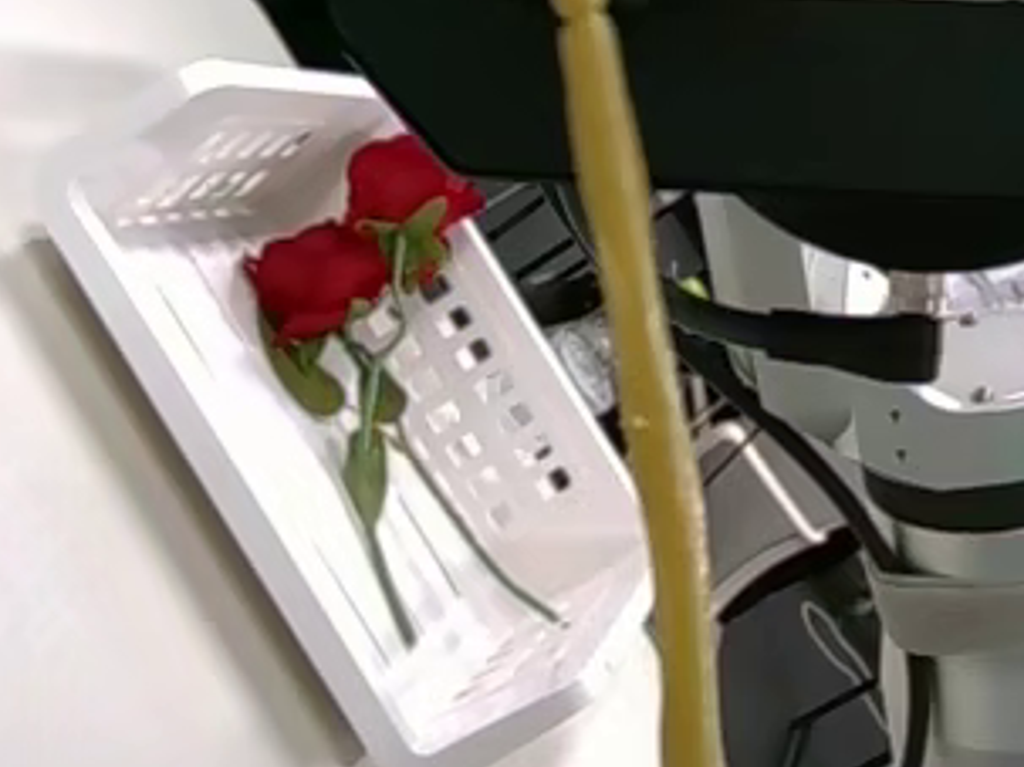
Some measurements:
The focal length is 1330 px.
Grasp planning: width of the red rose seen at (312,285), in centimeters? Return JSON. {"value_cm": 7.6}
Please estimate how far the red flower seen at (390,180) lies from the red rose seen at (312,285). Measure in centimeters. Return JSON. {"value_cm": 8.1}
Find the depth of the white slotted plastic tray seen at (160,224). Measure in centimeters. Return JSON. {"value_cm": 73.9}
